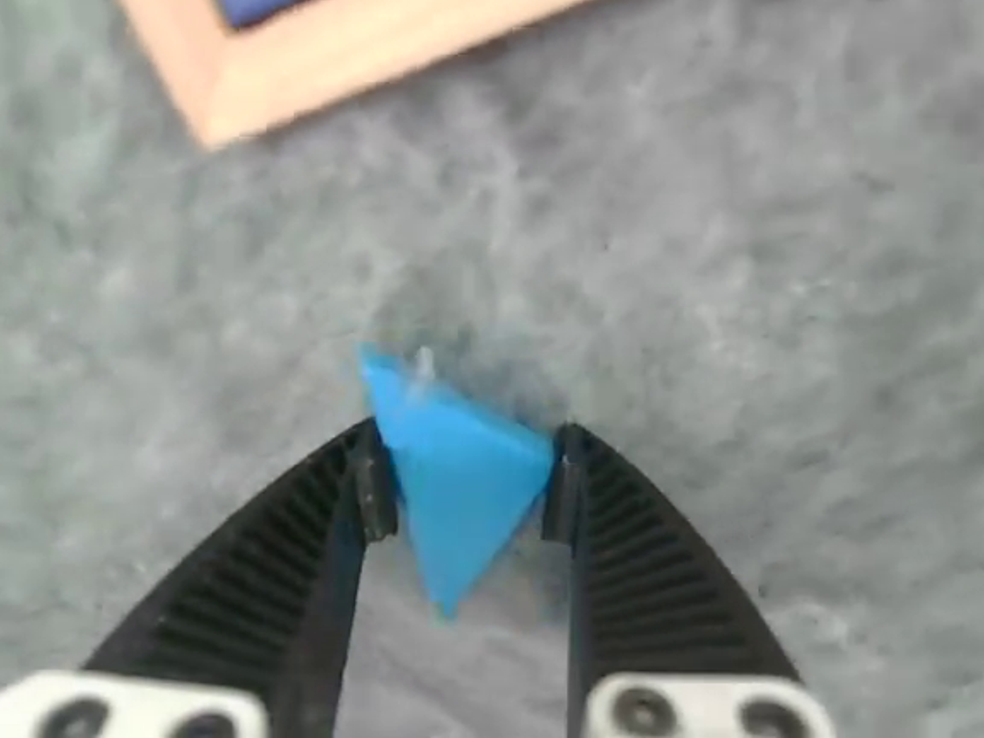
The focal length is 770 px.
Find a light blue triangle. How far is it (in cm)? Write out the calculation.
Location: (455, 491)
Endpoints: (399, 484), (551, 439)
Apparent size = √((551 − 399)² + (484 − 439)²) = 159 px
True size ≈ 2.3 cm
Distance from the camera = focal length × true size / apparent size = 770 × 2.3 / 159 = 11.1 cm
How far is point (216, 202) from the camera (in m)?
0.103
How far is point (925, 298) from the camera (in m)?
0.106
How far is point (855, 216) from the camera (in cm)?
10.1
